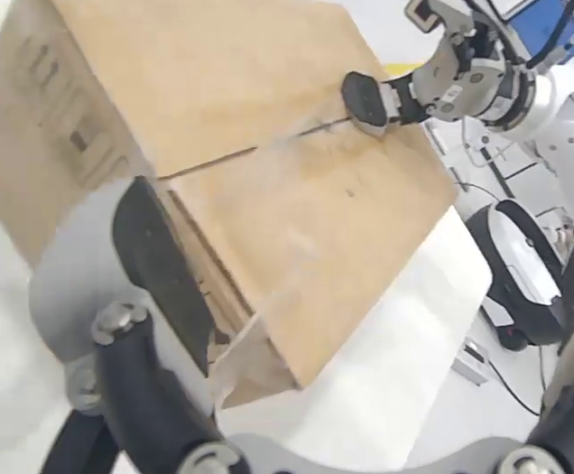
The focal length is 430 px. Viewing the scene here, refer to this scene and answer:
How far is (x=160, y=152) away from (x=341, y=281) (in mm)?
123

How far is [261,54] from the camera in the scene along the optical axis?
0.30 m

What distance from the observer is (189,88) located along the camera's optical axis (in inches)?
9.45

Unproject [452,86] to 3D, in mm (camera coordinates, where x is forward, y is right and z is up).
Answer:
(323, 133, 122)

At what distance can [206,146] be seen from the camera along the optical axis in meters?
0.23

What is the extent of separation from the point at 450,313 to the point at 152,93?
56.0cm

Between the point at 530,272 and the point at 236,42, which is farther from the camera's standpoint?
the point at 530,272

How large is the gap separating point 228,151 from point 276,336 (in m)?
0.10

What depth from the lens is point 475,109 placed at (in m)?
0.35

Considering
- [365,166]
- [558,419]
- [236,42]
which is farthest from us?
[365,166]

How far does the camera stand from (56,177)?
0.834 ft

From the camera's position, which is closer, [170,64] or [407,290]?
[170,64]

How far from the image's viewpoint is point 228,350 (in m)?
0.21

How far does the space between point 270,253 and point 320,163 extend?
0.291 feet

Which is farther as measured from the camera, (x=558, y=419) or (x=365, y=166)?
(x=365, y=166)

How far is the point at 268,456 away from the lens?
6.6 cm

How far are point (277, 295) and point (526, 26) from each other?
6.65 m

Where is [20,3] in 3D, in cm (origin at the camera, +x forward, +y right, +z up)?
(21.4, -12.8, 11.1)

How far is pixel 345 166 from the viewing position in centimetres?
31.1

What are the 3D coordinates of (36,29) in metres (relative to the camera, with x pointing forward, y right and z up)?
(0.215, -0.119, 0.099)

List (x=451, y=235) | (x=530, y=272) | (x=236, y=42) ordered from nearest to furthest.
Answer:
1. (x=236, y=42)
2. (x=451, y=235)
3. (x=530, y=272)

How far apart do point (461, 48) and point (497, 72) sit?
0.135 feet

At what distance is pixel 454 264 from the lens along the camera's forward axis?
0.71m
